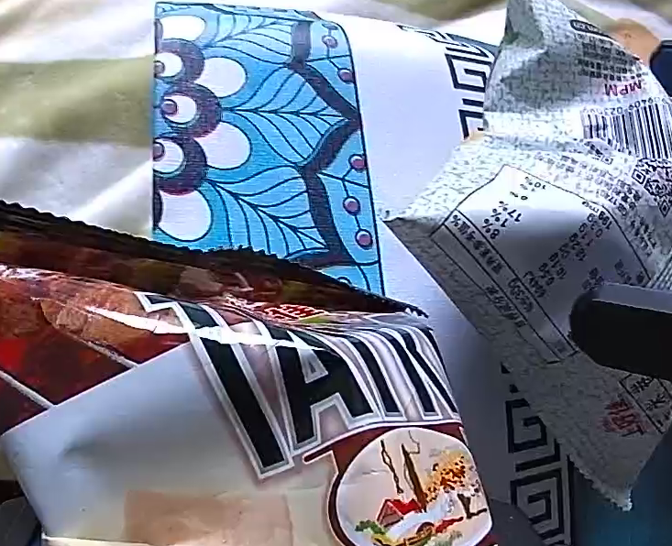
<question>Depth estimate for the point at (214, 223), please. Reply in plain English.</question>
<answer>Depth: 6 inches.</answer>
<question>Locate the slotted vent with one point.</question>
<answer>I can't tell, because I don't see any slotted vent.</answer>
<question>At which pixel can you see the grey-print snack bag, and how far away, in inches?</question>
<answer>(567, 239), 4 inches</answer>
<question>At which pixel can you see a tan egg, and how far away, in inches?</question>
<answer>I'd need a view that shows the tan egg, and this one doesn't.</answer>
